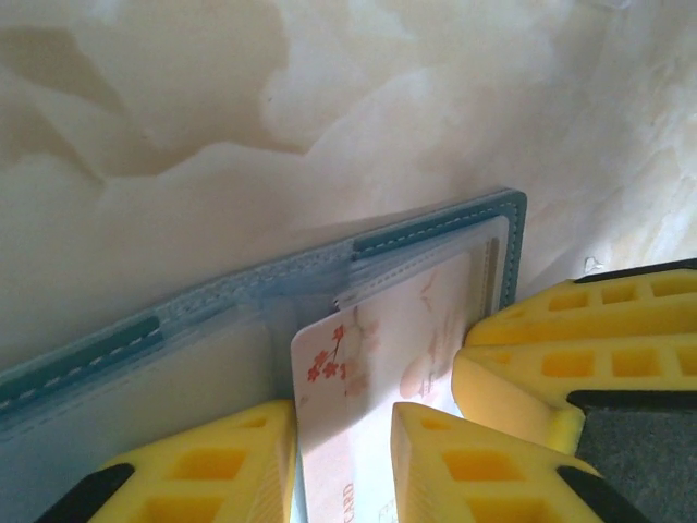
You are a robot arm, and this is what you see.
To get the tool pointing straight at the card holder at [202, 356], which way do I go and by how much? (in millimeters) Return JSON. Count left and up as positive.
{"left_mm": 27, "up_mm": 20}

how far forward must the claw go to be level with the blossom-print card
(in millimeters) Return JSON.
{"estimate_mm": 14}

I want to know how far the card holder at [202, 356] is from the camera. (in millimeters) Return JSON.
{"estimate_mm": 82}

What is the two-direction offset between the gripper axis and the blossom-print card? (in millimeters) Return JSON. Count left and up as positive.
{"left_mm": -9, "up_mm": 9}

